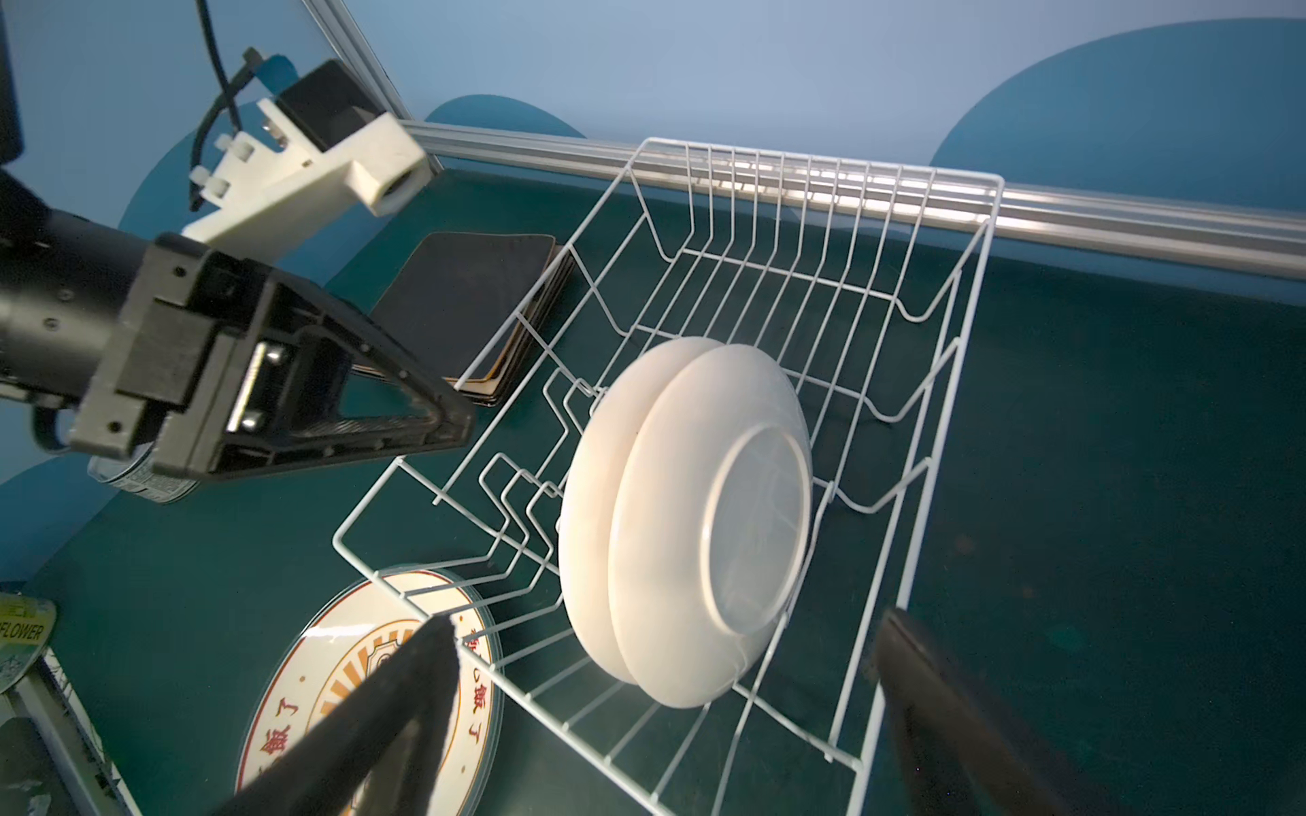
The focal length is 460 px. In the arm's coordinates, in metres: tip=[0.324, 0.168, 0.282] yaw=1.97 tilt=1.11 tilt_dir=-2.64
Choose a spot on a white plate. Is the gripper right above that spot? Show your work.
White plate: pixel (714, 497)
Going straight down, the gripper lands at: (724, 694)
Offset right in the picture ≈ 0.009 m, after correcting for the viewing angle (in raw pixels, the point is left of the landing spot)
Offset up in the picture ≈ 0.073 m
Picture right, in the arm's axes = (cos(yaw), sin(yaw)) = (cos(1.97), sin(1.97)) = (-0.389, 0.921)
Picture up, in the arm's axes = (-sin(yaw), cos(yaw)) = (-0.921, -0.389)
Move = offset right × picture right + offset up × picture up = 0.009 × (-0.389, 0.921) + 0.073 × (-0.921, -0.389) = (-0.071, -0.020) m
Target = tip + move = (0.324, 0.168) + (-0.071, -0.020) = (0.253, 0.148) m
Length of the move = √((-0.071)² + (-0.020)²) = 0.074 m
Lined up (within 0.02 m)? 0.074 ≥ 0.02, so no
